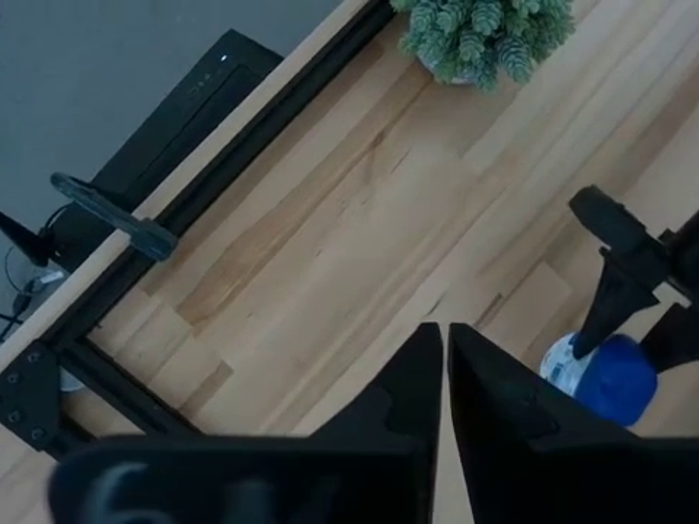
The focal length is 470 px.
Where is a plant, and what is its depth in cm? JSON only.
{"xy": [468, 37], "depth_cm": 33.1}
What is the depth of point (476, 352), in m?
0.09
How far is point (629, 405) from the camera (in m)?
0.31
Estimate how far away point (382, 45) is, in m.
0.43
